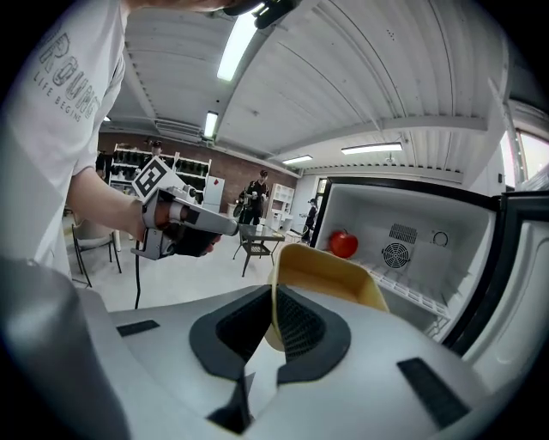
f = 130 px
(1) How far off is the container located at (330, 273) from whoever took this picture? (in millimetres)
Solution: Maybe 156 millimetres.
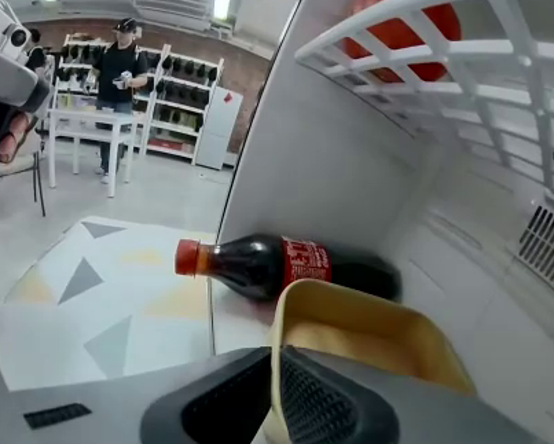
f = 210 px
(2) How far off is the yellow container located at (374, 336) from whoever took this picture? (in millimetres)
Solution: Maybe 149 millimetres.
